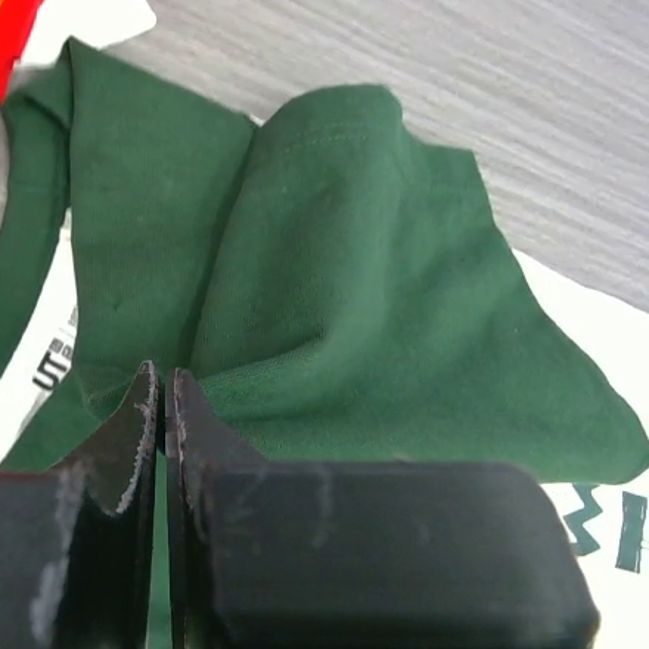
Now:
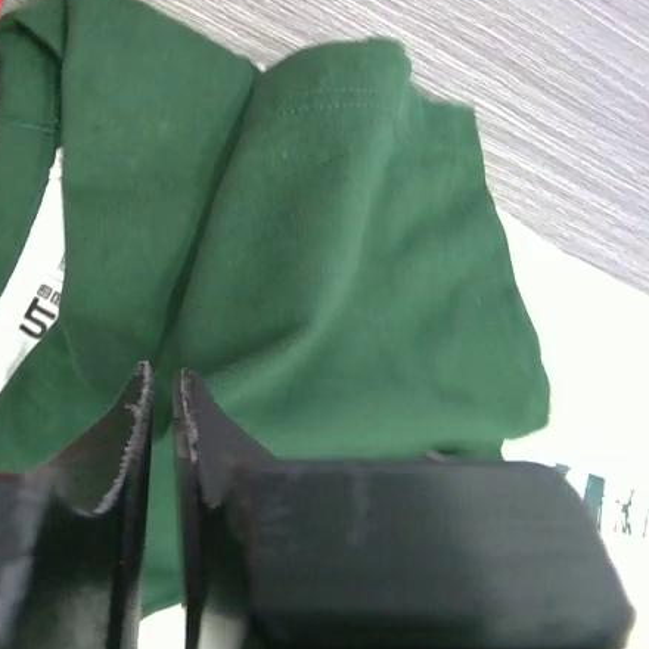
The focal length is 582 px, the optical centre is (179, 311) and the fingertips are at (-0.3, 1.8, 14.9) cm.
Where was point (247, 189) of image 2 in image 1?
[250, 226]
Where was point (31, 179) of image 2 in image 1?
[43, 239]
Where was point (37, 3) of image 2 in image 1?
[45, 77]
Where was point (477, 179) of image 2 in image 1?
[484, 216]
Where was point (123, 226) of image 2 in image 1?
[133, 275]
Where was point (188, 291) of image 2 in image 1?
[198, 327]
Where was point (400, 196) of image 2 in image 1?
[414, 234]
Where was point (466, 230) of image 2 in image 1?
[485, 266]
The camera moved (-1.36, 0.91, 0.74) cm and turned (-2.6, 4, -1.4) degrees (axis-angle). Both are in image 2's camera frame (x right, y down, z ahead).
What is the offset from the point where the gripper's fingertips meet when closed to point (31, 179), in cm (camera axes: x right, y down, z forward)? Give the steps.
Match in image 1: (43, 239)
Lens distortion: small
With the camera's turn undone = (43, 239) rotated by (2.6, -4, 1.4) degrees = (0, 206)
Disparity in x = 0 − 31 = -31 px
Pixels from centre = 0 − 179 = -179 px
Depth = (focal length × move right − pixels from centre × move ahead) ÷ disparity = (582 × (-1.36) − (-179) × 0.74) ÷ (-31) = (-791.52 − (-132.46)) ÷ (-31) = -659.06 ÷ (-31) = 21.3 cm
Right of the camera = (x − centre x) × depth ÷ focal length = (31 − 179) × 21.3 ÷ 582 = -5.4 cm
Down from the camera = (y − centre y) × depth ÷ focal length = (179 − 311) × 21.3 ÷ 582 = -4.8 cm
Offset = (right, down, depth) − fingertips = (-5.4, -4.8, 21.3) − (-0.3, 1.8, 14.9) = (-5.1, -6.6, 6.4) cm
Between the fingers? no
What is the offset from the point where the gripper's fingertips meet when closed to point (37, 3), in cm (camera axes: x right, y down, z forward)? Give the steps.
Match in image 1: (45, 77)
Lens distortion: small
With the camera's turn undone = (45, 77) rotated by (2.6, -4, 1.4) degrees = (5, 37)
Disparity in y = 37 − 3 = 34 px
Pixels from centre = 37 − 311 = -274 px
Depth = (focal length × move down − pixels from centre × move ahead) ÷ disparity = (582 × 0.91 − (-274) × 0.74) ÷ 34 = (529.62 − (-202.76)) ÷ 34 = 732.38 ÷ 34 = 21.5 cm
Right of the camera ≈ -5.3 cm
Down from the camera ≈ -11.5 cm
Offset = (right, down, depth) − fingertips = (-5.3, -11.5, 21.5) − (-0.3, 1.8, 14.9) = (-5.0, -13.3, 6.6) cm
Between the fingers? no
